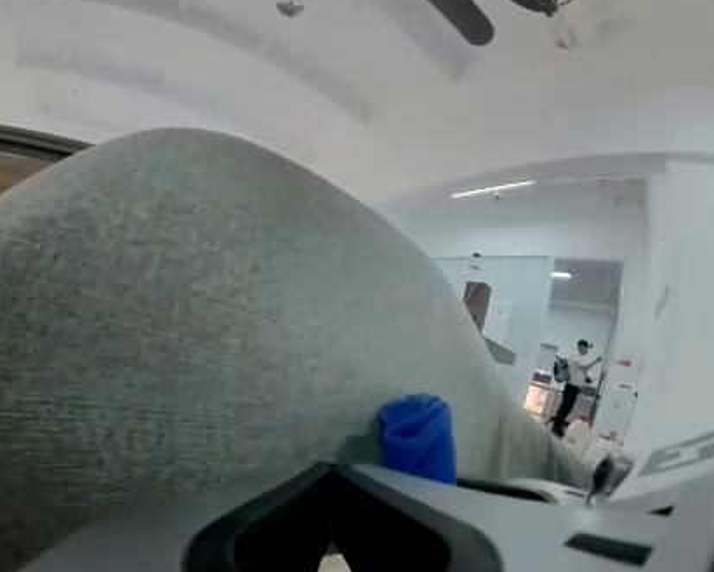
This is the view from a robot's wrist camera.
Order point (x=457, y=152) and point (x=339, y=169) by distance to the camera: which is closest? Point (x=457, y=152)
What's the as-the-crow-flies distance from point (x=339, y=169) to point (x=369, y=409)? 4.2 metres
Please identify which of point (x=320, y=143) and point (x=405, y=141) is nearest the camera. Point (x=405, y=141)
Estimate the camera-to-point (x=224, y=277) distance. 0.1 metres
